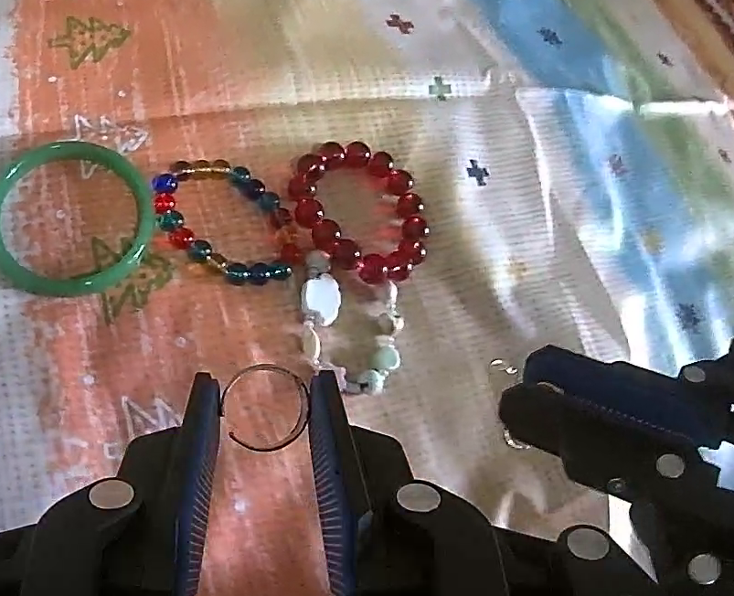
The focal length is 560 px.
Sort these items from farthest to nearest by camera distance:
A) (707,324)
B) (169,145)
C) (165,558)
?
1. (707,324)
2. (169,145)
3. (165,558)

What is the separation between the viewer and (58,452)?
17.3cm

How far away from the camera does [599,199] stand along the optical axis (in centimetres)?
33.8

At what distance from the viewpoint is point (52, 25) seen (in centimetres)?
23.9

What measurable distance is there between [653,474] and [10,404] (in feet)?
0.665

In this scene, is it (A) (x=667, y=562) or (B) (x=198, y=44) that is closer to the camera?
(A) (x=667, y=562)

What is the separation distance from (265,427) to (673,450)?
0.482 feet

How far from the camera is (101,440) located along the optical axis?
183 mm

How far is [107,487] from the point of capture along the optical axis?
2.98 inches

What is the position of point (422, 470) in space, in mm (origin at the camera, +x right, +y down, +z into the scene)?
(25, 72, 228)

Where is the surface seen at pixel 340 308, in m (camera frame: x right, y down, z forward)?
(-0.011, 0.004, 0.242)

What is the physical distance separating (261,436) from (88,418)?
0.216 feet

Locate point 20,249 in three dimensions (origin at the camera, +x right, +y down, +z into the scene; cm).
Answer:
(-13.9, -1.8, 19.5)

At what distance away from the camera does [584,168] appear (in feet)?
1.125

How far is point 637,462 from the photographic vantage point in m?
0.117

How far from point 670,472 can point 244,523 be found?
0.146m

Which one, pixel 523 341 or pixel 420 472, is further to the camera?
pixel 523 341

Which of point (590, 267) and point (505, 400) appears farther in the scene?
point (590, 267)

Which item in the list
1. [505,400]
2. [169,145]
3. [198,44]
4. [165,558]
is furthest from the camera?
[198,44]

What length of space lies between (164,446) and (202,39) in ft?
0.813

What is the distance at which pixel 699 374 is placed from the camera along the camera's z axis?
13.6cm

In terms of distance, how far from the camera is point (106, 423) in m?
0.186

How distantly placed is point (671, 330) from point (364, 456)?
0.994 feet
